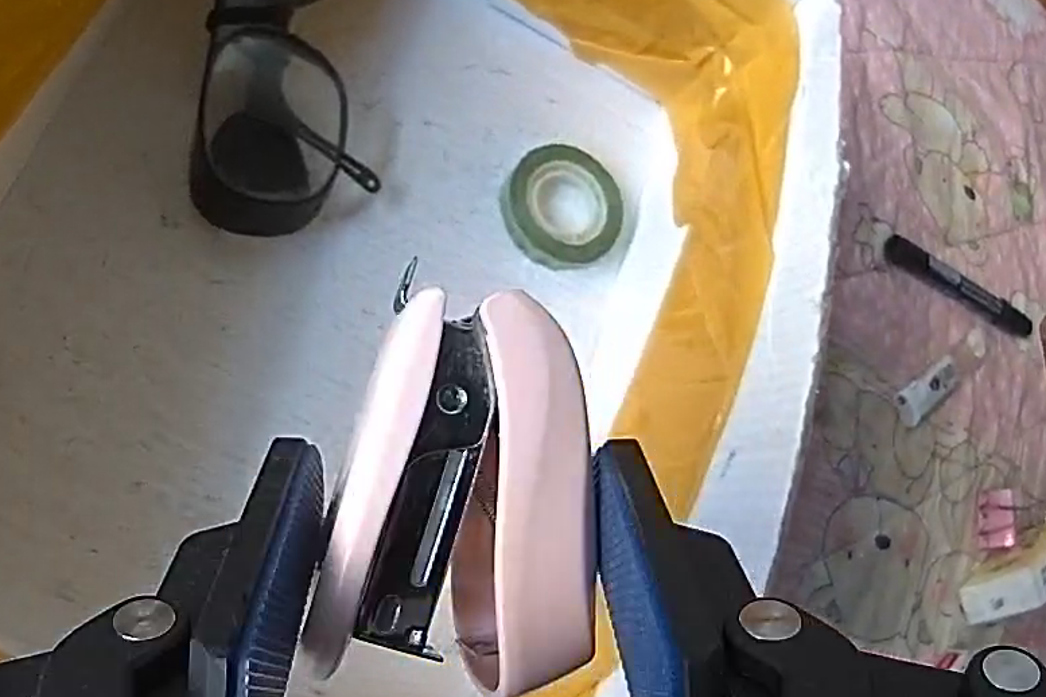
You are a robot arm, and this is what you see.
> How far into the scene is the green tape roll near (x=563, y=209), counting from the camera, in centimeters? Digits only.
31.4
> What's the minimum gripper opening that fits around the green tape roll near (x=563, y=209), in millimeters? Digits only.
49
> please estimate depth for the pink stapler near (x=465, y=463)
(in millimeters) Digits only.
108
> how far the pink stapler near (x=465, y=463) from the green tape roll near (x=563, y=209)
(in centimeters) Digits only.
21.5
